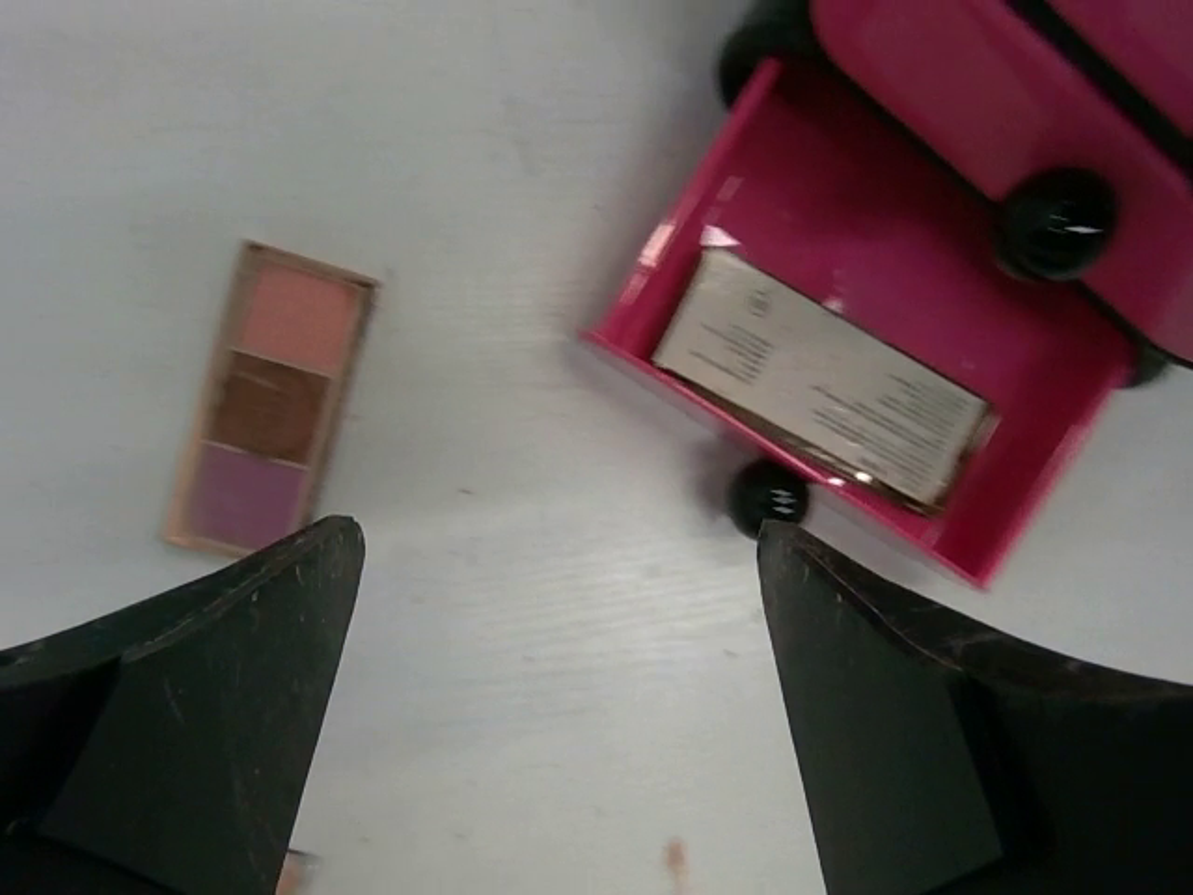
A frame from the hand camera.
What's the biggest dimension of the palette at x=295, y=317 in centimetres? Tell me briefly.
10.5 cm end to end.
Looking at the picture, what's the actual width of the palette at x=295, y=317 in centimetres? Answer in a sentence.
I'd put it at 4.6 cm.
Can you tell how far the palette at x=295, y=317 is from the camera in centimetres? Tell me briefly.
Approximately 24.8 cm.
